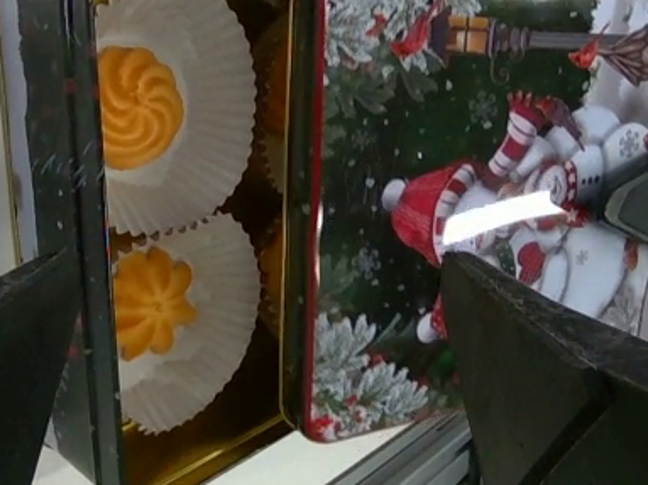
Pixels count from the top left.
**Is the surface at (569, 7) more in the foreground than the surface at (105, 338)? Answer yes or no.**
No.

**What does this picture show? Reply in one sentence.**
It shows a close view of a festive tin of cookies in paper cups, with its snowman-decorated lid next to it and dark gripper fingers at the edges.

**Need depth of the dark tin at (56, 130) from the camera. Measure in mm.**
177 millimetres.

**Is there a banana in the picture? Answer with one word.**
No

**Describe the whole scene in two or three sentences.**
An open tin with a gold-coloured inside holds piped orange-yellow cookies in white pleated paper cups. Beside it is a shiny lid decorated with snowmen, a lamp post, red birds and frosted greenery. Dark gripper fingers reach in from both sides of the view.

**Any idea how far the dark tin at (56, 130) is from the surface at (58, 403), in mm?**
92 millimetres.

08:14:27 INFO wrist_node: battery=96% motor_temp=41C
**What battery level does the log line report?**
The log line reports a battery level of 96%.

